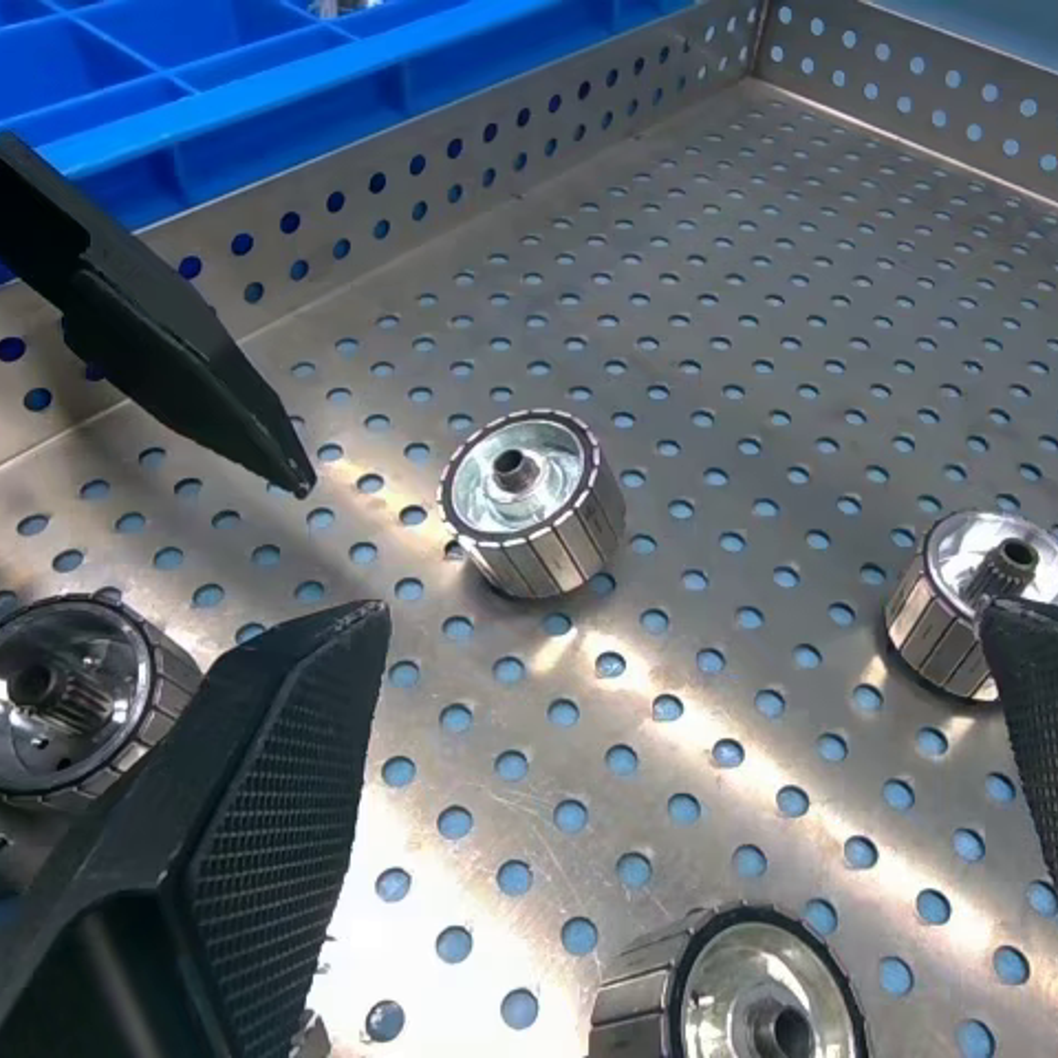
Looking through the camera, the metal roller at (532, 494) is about 19.4 cm away.
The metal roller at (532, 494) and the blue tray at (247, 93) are 15.3 cm apart.
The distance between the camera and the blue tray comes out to 24.6 cm.
